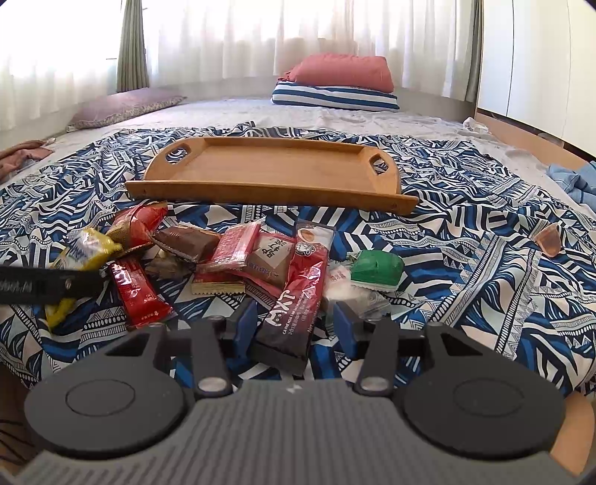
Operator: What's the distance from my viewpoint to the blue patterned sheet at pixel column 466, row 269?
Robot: 0.227 m
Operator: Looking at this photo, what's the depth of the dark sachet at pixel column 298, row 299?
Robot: 0.177 m
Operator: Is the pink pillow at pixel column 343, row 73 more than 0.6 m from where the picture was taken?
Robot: Yep
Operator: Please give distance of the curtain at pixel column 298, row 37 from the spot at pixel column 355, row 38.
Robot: 0.351 m
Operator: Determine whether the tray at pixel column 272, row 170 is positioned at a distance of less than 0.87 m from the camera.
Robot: Yep
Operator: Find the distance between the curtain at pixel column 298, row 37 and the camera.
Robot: 1.393 m
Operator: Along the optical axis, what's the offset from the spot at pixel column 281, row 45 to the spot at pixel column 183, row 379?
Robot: -1.282 m
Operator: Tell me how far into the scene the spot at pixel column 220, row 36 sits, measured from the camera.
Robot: 1.384 m
